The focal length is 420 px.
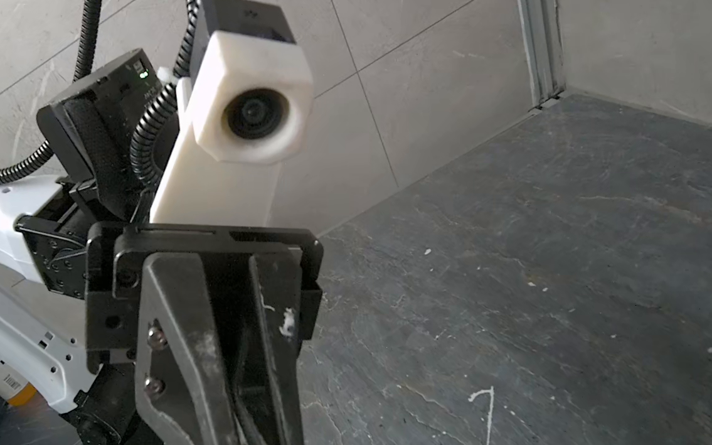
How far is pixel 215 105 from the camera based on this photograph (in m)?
0.116

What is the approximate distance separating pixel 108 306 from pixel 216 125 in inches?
3.35

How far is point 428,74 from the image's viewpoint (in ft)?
2.506

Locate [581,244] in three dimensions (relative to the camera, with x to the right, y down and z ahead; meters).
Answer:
(0.232, 0.023, 0.542)

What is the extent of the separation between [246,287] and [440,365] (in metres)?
0.360

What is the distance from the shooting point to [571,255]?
53.4 centimetres

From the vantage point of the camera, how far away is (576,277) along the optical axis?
1.675 ft

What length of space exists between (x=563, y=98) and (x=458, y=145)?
162mm

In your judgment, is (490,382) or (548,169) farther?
(548,169)

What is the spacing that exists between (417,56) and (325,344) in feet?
1.527

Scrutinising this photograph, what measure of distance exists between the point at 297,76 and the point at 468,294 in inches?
17.82

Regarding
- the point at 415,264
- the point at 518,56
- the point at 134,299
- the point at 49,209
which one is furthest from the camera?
the point at 518,56

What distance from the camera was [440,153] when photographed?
83.6 cm

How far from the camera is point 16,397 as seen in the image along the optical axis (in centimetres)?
63.2

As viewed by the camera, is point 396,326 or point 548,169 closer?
point 396,326

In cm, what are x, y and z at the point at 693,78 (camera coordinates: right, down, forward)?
(38.4, -16.0, 63.8)

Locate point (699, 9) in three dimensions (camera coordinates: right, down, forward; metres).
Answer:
(0.360, -0.219, 0.591)

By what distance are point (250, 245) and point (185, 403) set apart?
6.1 cm

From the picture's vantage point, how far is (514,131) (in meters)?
0.751

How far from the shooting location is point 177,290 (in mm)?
131

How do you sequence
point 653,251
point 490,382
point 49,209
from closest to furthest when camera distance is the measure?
point 49,209 → point 490,382 → point 653,251

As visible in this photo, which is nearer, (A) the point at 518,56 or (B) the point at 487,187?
(B) the point at 487,187

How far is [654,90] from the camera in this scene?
0.688 metres
